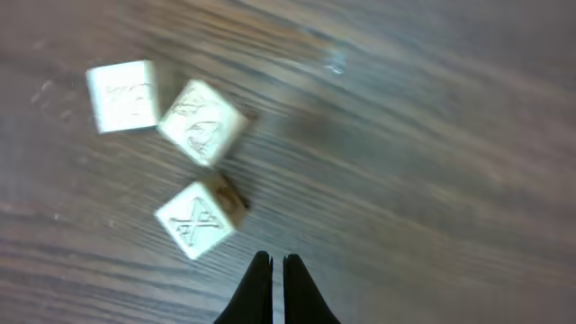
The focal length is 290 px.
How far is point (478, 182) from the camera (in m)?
0.155
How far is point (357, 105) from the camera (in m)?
0.156
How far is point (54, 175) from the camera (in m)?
0.179
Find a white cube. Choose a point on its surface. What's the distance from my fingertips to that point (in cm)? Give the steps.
Where the fingertips would meet: at (284, 267), depth ≈ 9.5 cm
White cube: at (122, 86), depth ≈ 13.5 cm
Ahead = object depth − fingertip depth = 13.5 − 9.5 = 4.0 cm
Right of the fingertips ≈ -7.6 cm
Down from the fingertips ≈ -6.9 cm
Distance = √(ahead² + right² + down²) = √(4.0² + (-7.6)² + (-6.9)²) = 11.0 cm
